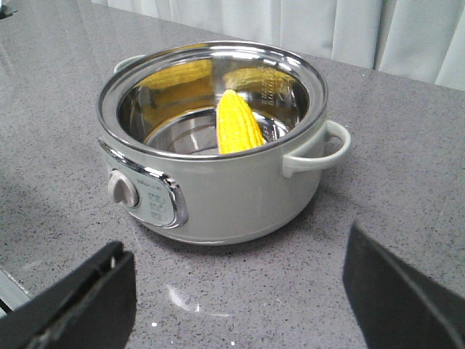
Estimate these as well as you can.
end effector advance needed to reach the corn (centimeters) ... 28.5
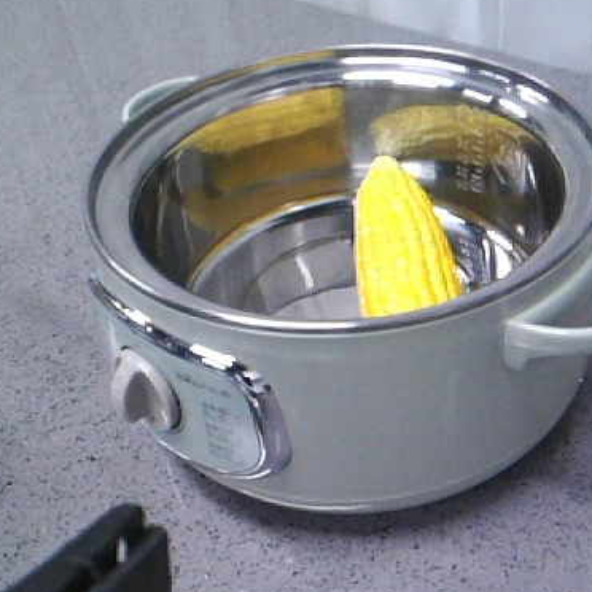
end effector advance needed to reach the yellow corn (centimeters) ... 27.6
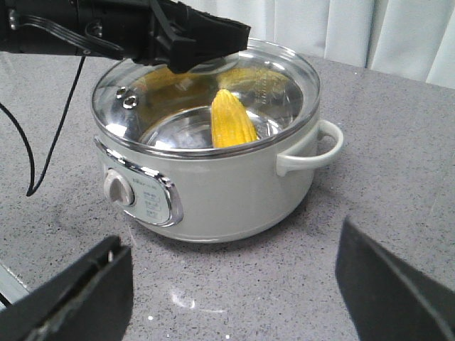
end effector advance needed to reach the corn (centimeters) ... 29.2
